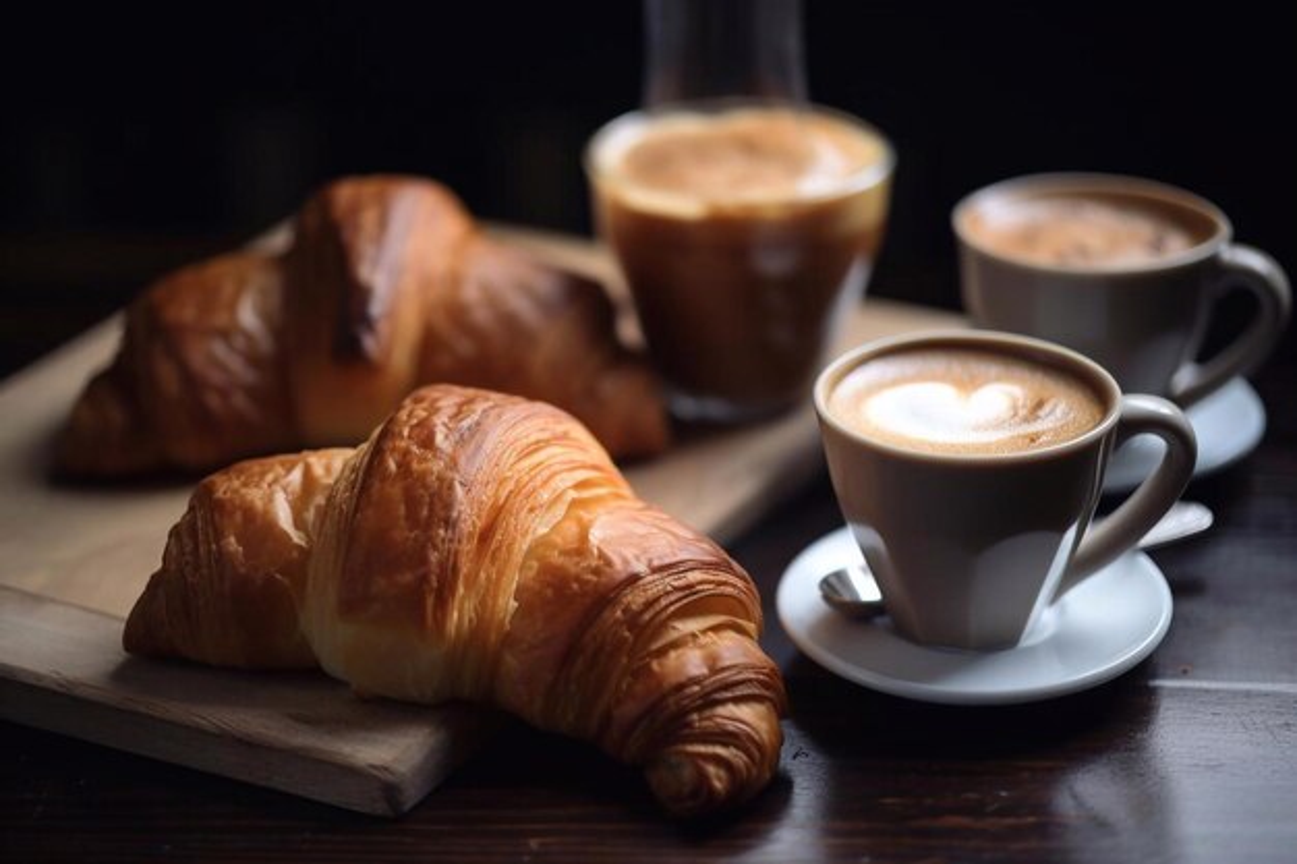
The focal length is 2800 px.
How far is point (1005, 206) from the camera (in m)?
0.95
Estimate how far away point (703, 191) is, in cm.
92.9
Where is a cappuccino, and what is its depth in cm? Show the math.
Location: (738, 243)
Edges: (734, 417), (742, 106)
Size in the image = sqrt((742 - 734)**2 + (417 - 106)**2) = 311 px
Actual size ~ 10.4 cm
Distance = focal length * actual size / size in the image = 2800 * 10.4 / 311 = 93.6 cm
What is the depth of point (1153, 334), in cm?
87.9
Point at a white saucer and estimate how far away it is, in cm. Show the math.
Location: (983, 678)
Edges: (784, 628), (1161, 637)
Size in the image = sqrt((1161 - 784)**2 + (637 - 628)**2) = 377 px
Actual size ~ 10.4 cm
Distance = focal length * actual size / size in the image = 2800 * 10.4 / 377 = 77.2 cm
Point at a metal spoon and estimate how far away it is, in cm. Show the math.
Location: (871, 601)
Edges: (825, 597), (1211, 519)
Size in the image = sqrt((1211 - 825)**2 + (597 - 519)**2) = 394 px
Actual size ~ 11.1 cm
Distance = focal length * actual size / size in the image = 2800 * 11.1 / 394 = 78.9 cm
